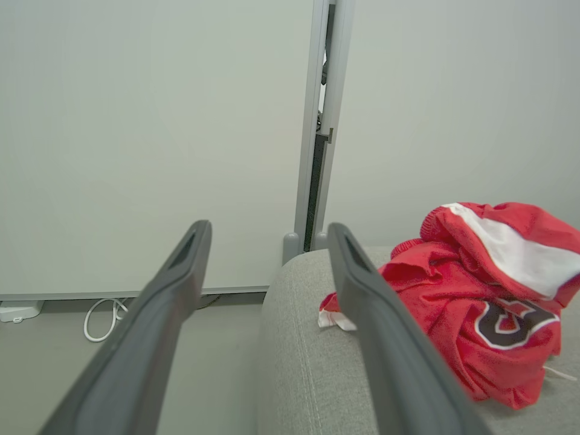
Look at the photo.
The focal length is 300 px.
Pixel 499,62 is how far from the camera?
65.1 cm
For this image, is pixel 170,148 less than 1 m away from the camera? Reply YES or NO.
YES
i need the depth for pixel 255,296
89.8 cm
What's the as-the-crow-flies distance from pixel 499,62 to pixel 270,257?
68.6 cm
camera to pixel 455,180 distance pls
76.6 cm
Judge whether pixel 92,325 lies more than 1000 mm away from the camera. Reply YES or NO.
NO
